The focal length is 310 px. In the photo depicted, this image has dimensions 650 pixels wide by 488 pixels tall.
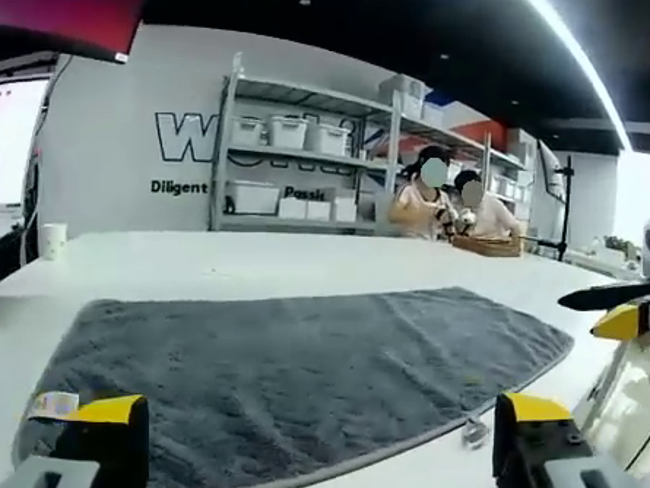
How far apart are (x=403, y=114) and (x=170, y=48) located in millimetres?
2374

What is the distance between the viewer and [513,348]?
1.156 ft

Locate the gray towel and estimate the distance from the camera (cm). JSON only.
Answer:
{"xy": [298, 374], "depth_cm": 27.5}

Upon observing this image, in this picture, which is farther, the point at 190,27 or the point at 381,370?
the point at 190,27

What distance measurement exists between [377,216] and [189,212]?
171.0cm

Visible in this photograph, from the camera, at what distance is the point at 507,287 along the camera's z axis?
0.71m

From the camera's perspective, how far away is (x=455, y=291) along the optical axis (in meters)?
0.62

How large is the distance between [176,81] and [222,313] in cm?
281.0

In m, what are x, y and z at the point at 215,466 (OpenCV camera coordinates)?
(-0.069, 0.139, 0.148)

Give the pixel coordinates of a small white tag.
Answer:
(54, 403)

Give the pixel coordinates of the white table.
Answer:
[284, 265]

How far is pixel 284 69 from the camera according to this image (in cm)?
278.4

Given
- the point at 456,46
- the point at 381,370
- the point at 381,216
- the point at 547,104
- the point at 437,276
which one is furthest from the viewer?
the point at 547,104

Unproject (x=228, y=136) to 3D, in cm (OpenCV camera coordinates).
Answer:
(-75.8, -86.1, 227.0)

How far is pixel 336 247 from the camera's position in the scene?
104.9 centimetres

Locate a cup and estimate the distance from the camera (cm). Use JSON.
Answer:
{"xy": [54, 238], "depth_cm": 52.9}

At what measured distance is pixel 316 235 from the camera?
1297 millimetres

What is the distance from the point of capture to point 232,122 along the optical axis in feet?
7.41

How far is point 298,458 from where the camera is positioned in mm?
169

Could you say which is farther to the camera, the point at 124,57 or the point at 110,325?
the point at 124,57

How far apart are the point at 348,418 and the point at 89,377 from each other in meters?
0.23
